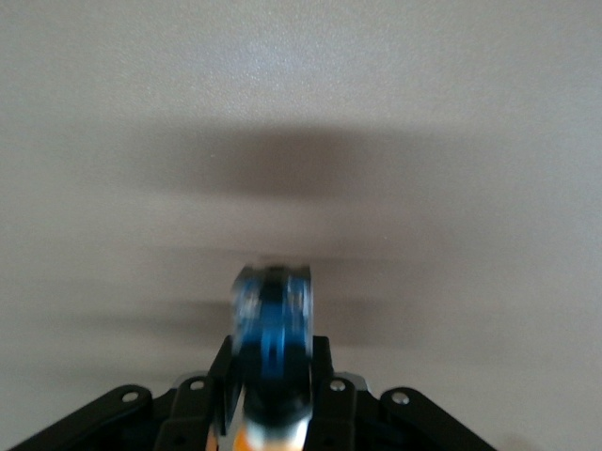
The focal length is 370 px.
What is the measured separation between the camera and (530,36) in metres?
0.149

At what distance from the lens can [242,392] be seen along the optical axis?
16.7cm

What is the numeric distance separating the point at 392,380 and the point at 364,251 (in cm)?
7.9

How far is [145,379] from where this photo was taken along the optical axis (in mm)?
200

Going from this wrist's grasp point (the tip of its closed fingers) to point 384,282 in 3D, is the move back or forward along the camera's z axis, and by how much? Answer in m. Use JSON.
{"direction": "forward", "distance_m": 0.019}

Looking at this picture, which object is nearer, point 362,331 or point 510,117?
point 510,117

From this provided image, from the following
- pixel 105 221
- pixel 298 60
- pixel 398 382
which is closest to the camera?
pixel 298 60

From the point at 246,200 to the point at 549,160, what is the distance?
0.460ft

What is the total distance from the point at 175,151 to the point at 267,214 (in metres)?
0.050

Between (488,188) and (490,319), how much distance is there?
71mm

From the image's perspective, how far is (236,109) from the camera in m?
0.158

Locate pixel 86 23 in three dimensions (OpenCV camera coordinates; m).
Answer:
(-0.089, -0.084, 0.147)

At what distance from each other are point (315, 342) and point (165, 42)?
0.139 meters

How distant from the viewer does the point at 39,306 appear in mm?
186

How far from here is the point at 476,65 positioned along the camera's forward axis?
0.153 m

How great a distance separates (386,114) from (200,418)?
0.440 ft

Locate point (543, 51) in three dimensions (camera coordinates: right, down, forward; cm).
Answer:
(10.1, -7.4, 15.1)

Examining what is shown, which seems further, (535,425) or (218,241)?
(535,425)

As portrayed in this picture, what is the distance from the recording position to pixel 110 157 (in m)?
0.164

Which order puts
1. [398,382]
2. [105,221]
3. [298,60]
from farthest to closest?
[398,382], [105,221], [298,60]

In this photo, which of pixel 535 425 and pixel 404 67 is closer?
pixel 404 67

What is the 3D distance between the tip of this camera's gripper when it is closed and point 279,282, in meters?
0.036

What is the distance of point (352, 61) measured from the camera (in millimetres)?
152

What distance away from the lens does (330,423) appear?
0.093 m

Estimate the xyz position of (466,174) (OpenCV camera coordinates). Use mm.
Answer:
(75, -24, 167)

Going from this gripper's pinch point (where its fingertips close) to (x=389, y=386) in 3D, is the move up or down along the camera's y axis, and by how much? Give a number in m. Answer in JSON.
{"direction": "down", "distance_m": 0.029}

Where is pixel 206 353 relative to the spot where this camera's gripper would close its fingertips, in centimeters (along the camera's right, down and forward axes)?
(-4.1, 0.8, 3.1)
